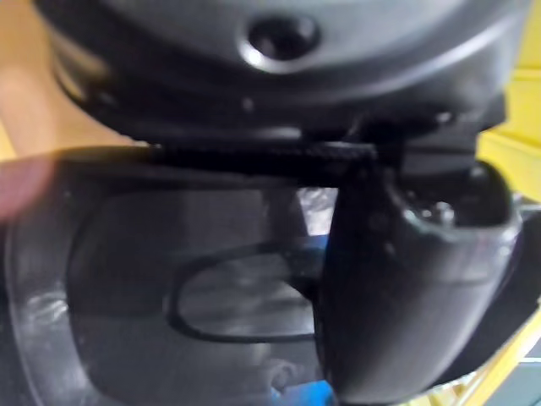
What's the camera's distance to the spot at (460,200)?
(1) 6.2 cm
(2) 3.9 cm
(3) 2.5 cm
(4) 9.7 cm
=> 2
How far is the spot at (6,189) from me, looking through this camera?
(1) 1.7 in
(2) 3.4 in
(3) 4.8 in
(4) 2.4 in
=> 4
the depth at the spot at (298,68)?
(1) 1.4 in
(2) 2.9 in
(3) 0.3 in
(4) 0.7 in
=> 1
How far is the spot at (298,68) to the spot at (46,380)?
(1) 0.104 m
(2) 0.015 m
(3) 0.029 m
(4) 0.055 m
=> 1
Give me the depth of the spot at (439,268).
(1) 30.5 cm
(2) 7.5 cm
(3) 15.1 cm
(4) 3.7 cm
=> 4
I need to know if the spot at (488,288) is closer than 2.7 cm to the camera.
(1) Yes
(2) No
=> 2
